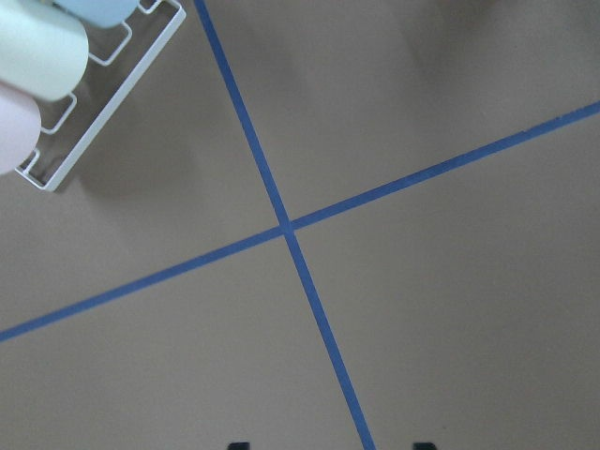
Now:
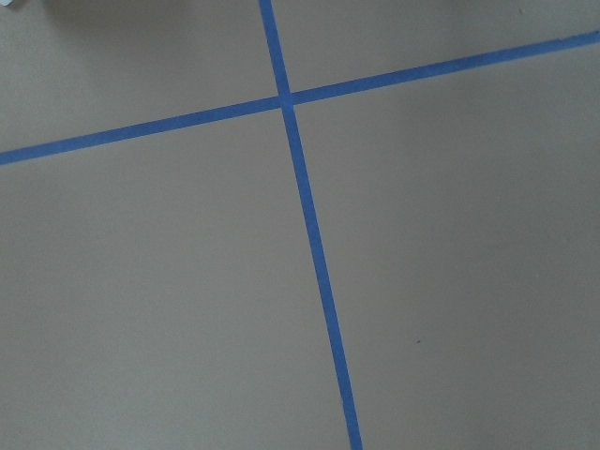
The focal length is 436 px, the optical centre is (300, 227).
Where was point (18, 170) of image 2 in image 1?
[75, 322]
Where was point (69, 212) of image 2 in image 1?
[119, 352]
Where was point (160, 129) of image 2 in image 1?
[185, 270]
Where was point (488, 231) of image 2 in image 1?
[492, 316]
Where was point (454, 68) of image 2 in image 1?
[430, 175]
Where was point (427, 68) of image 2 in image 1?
[405, 179]
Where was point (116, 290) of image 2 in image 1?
[165, 415]
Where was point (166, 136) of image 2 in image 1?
[191, 275]
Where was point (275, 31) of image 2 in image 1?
[269, 172]
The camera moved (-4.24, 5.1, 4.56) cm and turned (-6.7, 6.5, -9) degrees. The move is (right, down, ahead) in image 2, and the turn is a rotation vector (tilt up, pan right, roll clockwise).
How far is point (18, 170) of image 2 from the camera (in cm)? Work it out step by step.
In image 1: (75, 322)
Lens distortion: small
With the camera's turn undone = (75, 322) rotated by (6.7, -6.5, 9) degrees = (3, 233)
Parallax in y = 233 − 170 = 63 px
Pixels from centre = 233 − 227 = 6 px
Depth = (focal length × move down − pixels from centre × move ahead) / parallax = (436 × 5.1 − 6 × 4.56) / 63 = (2223.6 − 27.36) / 63 = 2196.24 / 63 = 34.9 cm
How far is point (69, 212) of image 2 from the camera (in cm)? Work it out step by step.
In image 1: (119, 352)
Lens distortion: small
With the camera's turn undone = (119, 352) rotated by (6.7, -6.5, 9) degrees = (49, 270)
Parallax in y = 270 − 212 = 58 px
Pixels from centre = 270 − 227 = 43 px
Depth = (focal length × move down − pixels from centre × move ahead) / parallax = (436 × 5.1 − 43 × 4.56) / 58 = (2223.6 − 196.08) / 58 = 2027.52 / 58 = 35.0 cm
